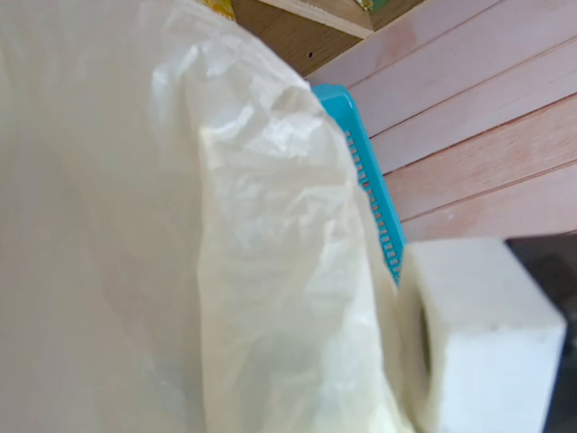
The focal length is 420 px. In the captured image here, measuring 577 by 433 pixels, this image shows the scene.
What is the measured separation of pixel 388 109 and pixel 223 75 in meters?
0.541

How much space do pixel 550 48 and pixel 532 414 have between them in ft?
1.765

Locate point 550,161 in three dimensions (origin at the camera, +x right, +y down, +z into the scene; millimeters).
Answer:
(301, -54, 534)

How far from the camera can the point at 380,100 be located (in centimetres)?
60.1

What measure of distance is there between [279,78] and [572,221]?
0.558 m

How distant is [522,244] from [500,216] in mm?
526

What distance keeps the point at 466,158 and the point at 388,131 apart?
0.338ft

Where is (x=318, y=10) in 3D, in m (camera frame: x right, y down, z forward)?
(0.020, -0.139, 0.339)

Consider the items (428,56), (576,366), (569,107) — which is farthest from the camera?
(428,56)

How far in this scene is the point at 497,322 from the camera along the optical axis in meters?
0.071

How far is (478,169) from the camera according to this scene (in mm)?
568

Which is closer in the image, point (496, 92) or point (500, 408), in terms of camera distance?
point (500, 408)

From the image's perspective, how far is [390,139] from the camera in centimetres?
60.6

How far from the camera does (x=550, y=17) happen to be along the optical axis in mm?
511

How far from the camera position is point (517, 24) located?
524 mm

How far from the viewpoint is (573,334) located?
0.228 ft

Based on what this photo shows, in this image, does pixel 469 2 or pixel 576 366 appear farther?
pixel 469 2

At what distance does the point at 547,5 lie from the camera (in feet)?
1.672

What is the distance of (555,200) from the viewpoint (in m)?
0.540

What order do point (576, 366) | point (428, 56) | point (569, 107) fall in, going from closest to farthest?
point (576, 366), point (569, 107), point (428, 56)

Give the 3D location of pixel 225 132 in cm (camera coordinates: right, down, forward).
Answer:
(-1.2, -1.4, 8.1)

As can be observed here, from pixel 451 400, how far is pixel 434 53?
1.810 feet

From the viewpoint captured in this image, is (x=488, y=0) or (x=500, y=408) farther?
(x=488, y=0)
